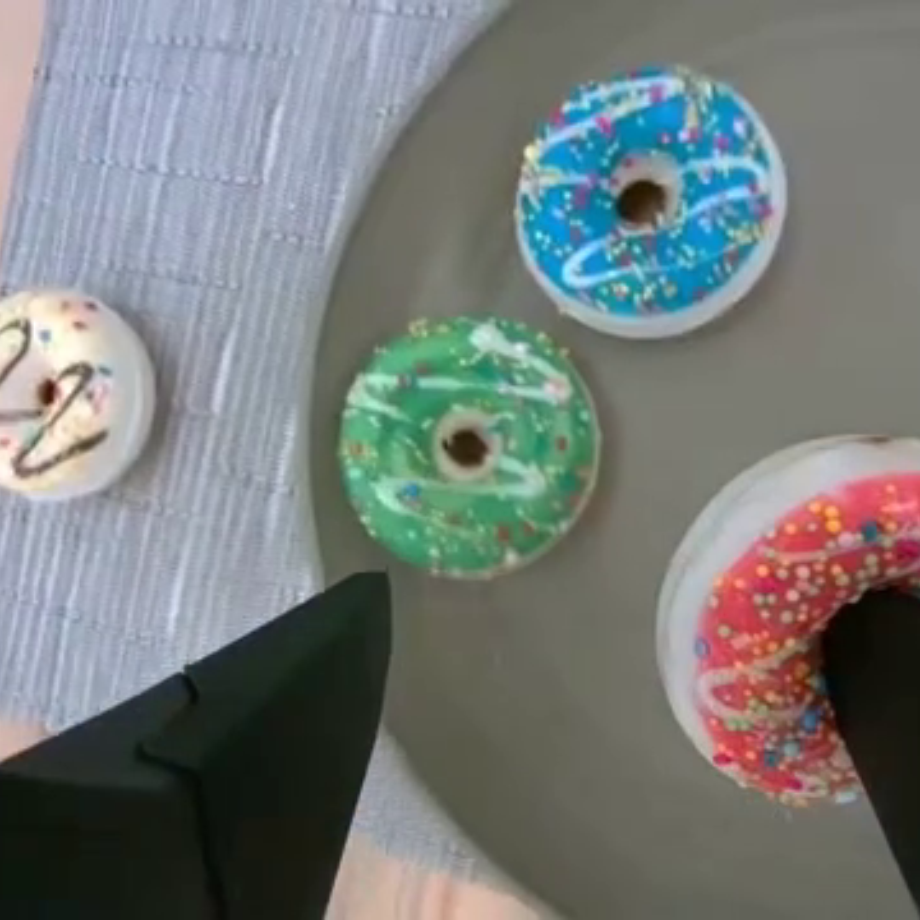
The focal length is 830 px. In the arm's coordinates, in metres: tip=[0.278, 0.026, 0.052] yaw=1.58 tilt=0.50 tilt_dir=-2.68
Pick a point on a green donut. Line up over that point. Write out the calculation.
Green donut: at (468, 445)
Going straight down, the gripper lands at: (653, 592)
Error right in the image: about -0.033 m
Error up in the image: about 0.027 m
Image right, in the arm's axes = (cos(yaw), sin(yaw)) = (cos(1.58), sin(1.58)) = (-0.009, 1.000)
Image up, in the arm's axes = (-sin(yaw), cos(yaw)) = (-1.000, -0.009)
Move = error right * image right + error up * image up = -0.033 * (-0.009, 1.000) + 0.027 * (-1.000, -0.009) = (-0.027, -0.033) m
Goal = tip + move = (0.278, 0.026) + (-0.027, -0.033) = (0.251, -0.007) m
Distance to move = sqrt((-0.027)^2 + (-0.033)^2) = 0.043 m
Lined up before moving (within 0.02 m)? 0.043 >= 0.02, so no
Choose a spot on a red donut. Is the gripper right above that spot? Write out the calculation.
Red donut: at (765, 594)
Going straight down, the gripper lands at: (653, 592)
Error right in the image: about 0.019 m
Error up in the image: about 0.003 m
Image right, in the arm's axes = (cos(yaw), sin(yaw)) = (cos(1.58), sin(1.58)) = (-0.009, 1.000)
Image up, in the arm's axes = (-sin(yaw), cos(yaw)) = (-1.000, -0.009)
Move = error right * image right + error up * image up = 0.019 * (-0.009, 1.000) + 0.003 * (-1.000, -0.009) = (-0.003, 0.019) m
Goal = tip + move = (0.278, 0.026) + (-0.003, 0.019) = (0.275, 0.045) m
Distance to move = sqrt((-0.003)^2 + 0.019^2) = 0.019 m
Lined up (within 0.02 m)? 0.019 < 0.02, so yes
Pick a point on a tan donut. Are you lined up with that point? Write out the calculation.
Tan donut: at (49, 397)
Going straight down, the gripper lands at: (653, 592)
Error right in the image: about -0.131 m
Error up in the image: about 0.042 m
Image right, in the arm's axes = (cos(yaw), sin(yaw)) = (cos(1.58), sin(1.58)) = (-0.009, 1.000)
Image up, in the arm's axes = (-sin(yaw), cos(yaw)) = (-1.000, -0.009)
Move = error right * image right + error up * image up = -0.131 * (-0.009, 1.000) + 0.042 * (-1.000, -0.009) = (-0.041, -0.131) m
Goal = tip + move = (0.278, 0.026) + (-0.041, -0.131) = (0.237, -0.105) m
Distance to move = sqrt((-0.041)^2 + (-0.131)^2) = 0.137 m
Lined up (within 0.02 m)? 0.137 >= 0.02, so no
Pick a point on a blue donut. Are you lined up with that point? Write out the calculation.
Blue donut: at (650, 167)
Going straight down, the gripper lands at: (653, 592)
Error right in the image: about 0.003 m
Error up in the image: about 0.076 m
Image right, in the arm's axes = (cos(yaw), sin(yaw)) = (cos(1.58), sin(1.58)) = (-0.009, 1.000)
Image up, in the arm's axes = (-sin(yaw), cos(yaw)) = (-1.000, -0.009)
Move = error right * image right + error up * image up = 0.003 * (-0.009, 1.000) + 0.076 * (-1.000, -0.009) = (-0.076, 0.002) m
Goal = tip + move = (0.278, 0.026) + (-0.076, 0.002) = (0.202, 0.028) m
Distance to move = sqrt((-0.076)^2 + 0.002^2) = 0.076 m
Lined up (within 0.02 m)? 0.076 >= 0.02, so no
